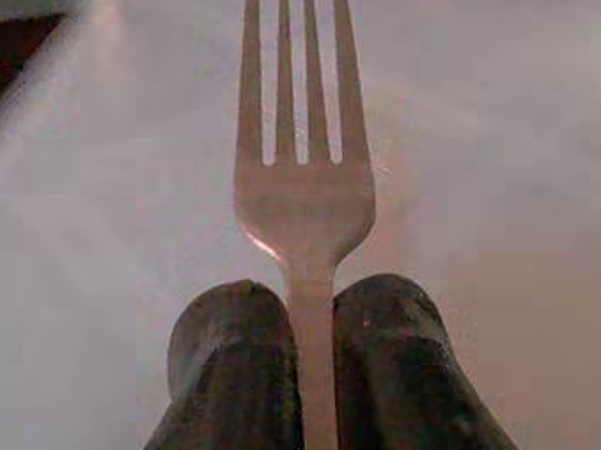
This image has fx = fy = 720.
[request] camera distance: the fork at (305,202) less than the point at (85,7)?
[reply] yes
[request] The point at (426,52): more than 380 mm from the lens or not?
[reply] no
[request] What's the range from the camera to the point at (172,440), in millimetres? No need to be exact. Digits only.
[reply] 66
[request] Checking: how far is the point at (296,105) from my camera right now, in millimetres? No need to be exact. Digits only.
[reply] 143
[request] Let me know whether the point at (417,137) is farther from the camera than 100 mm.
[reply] yes
